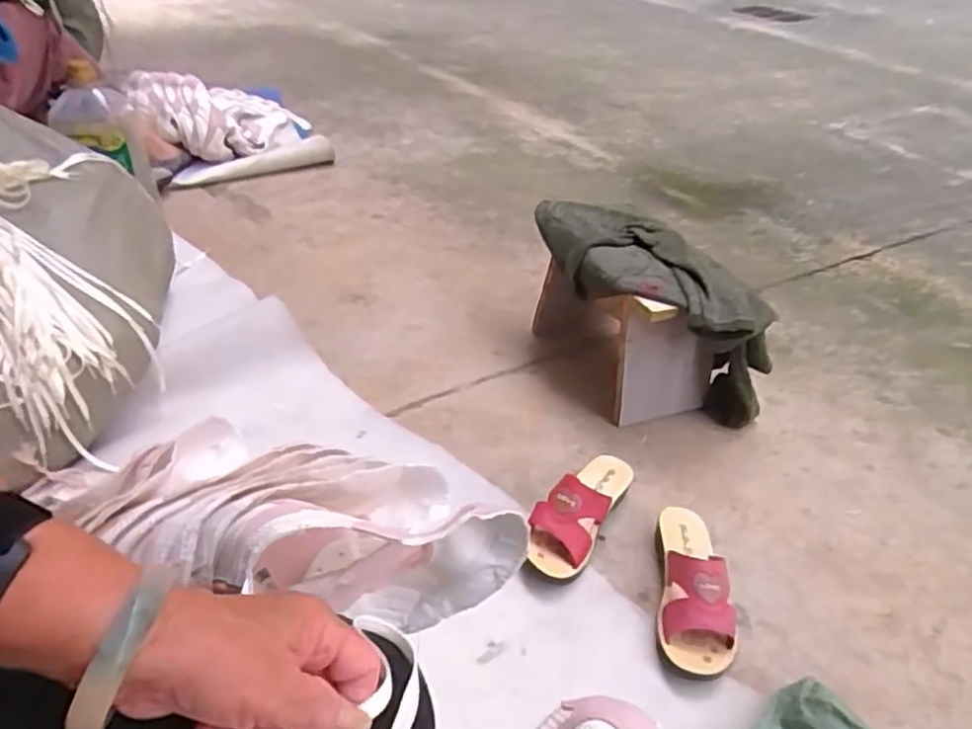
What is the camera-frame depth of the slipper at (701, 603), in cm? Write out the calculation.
Opposite edges: (695, 512), (696, 678)
Real size parallel to the image plane ~ 19.8 cm
Size in the image = sqrt((696 - 695)**2 + (678 - 512)**2) = 166 px
Focal length ~ 680 px
Depth = focal length * real size / size in the image = 680 * 19.8 / 166 = 81.1 cm
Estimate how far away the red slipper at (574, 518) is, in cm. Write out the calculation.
Opposite edges: (608, 455), (542, 574)
Real size parallel to the image plane ~ 18.1 cm
Size in the image = sqrt((608 - 542)**2 + (574 - 455)**2) = 136 px
Depth = focal length * real size / size in the image = 680 * 18.1 / 136 = 90.5 cm
